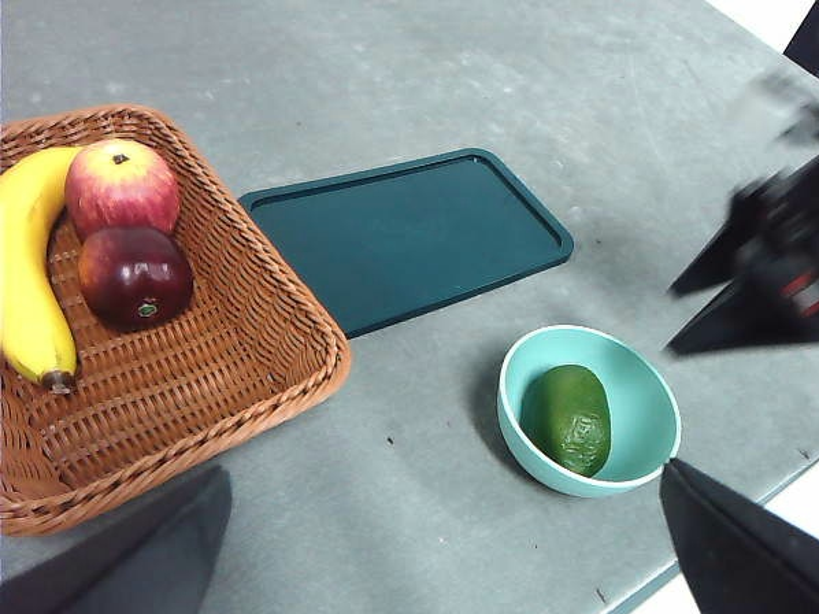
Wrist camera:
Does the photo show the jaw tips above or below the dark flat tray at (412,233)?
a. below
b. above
a. below

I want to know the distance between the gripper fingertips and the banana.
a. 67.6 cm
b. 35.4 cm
b. 35.4 cm

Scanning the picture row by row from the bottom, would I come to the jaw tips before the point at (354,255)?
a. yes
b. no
a. yes

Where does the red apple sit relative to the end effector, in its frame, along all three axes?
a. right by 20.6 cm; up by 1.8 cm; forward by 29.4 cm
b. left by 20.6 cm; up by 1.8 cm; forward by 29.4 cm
b. left by 20.6 cm; up by 1.8 cm; forward by 29.4 cm

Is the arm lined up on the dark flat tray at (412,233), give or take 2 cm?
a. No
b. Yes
a. No

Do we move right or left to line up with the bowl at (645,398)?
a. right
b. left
a. right

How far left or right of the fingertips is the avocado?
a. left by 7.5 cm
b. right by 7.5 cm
b. right by 7.5 cm

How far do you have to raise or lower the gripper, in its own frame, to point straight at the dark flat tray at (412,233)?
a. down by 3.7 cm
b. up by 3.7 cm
a. down by 3.7 cm

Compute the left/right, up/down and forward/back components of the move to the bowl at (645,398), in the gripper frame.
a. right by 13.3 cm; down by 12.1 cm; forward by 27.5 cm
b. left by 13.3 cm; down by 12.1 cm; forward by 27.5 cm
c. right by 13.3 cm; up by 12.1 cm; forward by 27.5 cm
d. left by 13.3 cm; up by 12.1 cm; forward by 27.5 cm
a. right by 13.3 cm; down by 12.1 cm; forward by 27.5 cm

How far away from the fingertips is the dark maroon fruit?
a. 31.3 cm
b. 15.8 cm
a. 31.3 cm

